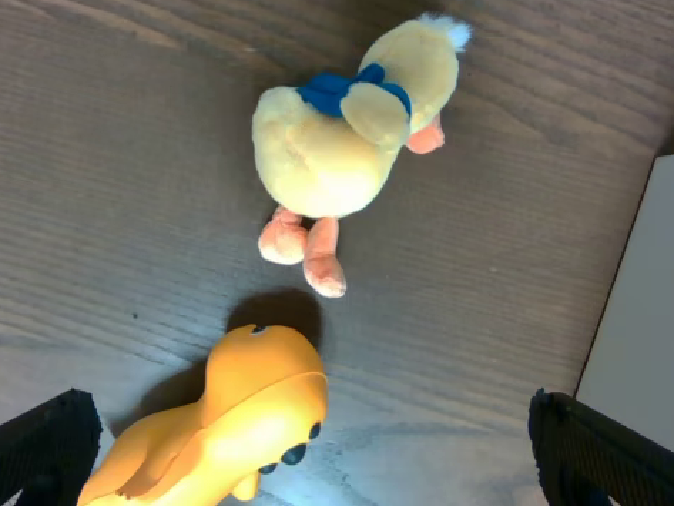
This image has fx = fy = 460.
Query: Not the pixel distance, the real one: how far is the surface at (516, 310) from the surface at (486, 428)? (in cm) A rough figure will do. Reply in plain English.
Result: They're about 8 centimetres apart.
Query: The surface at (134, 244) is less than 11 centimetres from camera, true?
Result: no
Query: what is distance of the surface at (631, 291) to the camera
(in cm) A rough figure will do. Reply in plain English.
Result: About 27 centimetres.
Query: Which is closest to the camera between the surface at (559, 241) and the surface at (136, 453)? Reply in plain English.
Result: It looks like the surface at (136, 453) is nearer.
